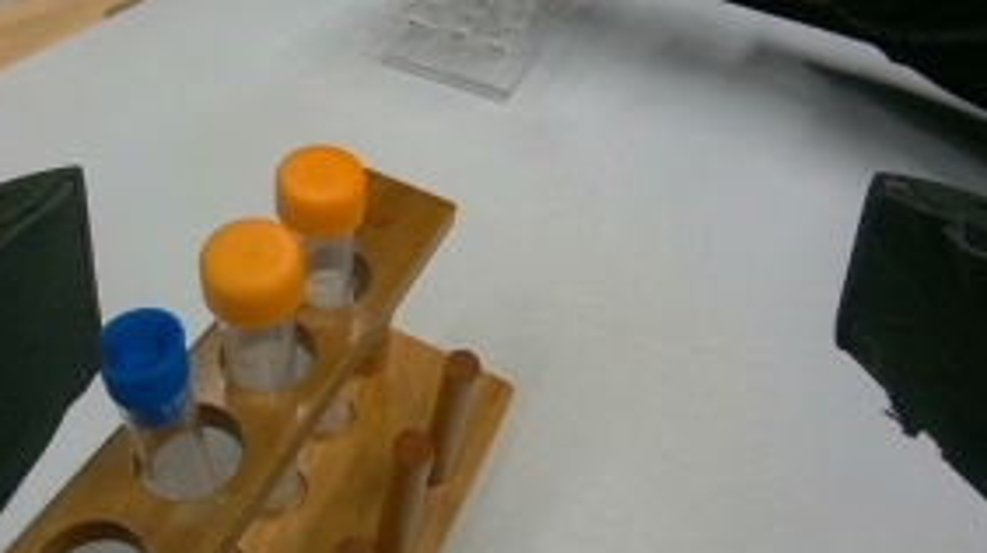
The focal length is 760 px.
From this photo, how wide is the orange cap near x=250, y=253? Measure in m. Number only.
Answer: 0.02
